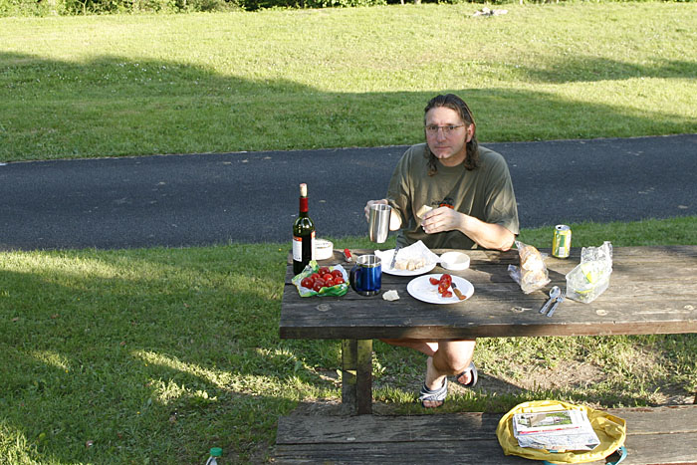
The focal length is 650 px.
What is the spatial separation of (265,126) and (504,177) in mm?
7234

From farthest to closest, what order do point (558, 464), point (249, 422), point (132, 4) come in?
point (132, 4), point (249, 422), point (558, 464)

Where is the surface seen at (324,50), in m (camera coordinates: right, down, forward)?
(-0.66, -4.94, 17.59)

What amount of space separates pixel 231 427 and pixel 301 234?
117cm

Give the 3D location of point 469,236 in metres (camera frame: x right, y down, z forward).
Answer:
(0.62, 0.02, 3.34)

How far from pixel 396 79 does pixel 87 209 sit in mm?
9048

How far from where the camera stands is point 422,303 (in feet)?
9.34

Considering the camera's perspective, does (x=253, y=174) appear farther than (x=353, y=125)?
No

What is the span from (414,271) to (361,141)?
6693 mm

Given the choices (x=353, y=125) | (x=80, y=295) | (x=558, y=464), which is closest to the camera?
(x=558, y=464)

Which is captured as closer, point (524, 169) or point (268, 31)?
point (524, 169)

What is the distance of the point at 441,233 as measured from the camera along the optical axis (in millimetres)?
3709

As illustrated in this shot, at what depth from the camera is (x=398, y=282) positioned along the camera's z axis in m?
3.06

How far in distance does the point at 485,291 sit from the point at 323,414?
1.25m

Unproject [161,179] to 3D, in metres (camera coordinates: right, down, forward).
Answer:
(-2.37, -0.67, 8.23)

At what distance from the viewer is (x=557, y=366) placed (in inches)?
161

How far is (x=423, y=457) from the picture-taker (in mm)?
2553

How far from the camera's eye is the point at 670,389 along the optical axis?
384 cm

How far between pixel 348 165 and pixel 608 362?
17.0 feet

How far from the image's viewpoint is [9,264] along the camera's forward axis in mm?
5457

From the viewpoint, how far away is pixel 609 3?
2356 centimetres

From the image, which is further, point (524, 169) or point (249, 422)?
point (524, 169)

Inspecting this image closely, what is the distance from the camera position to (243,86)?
47.1ft
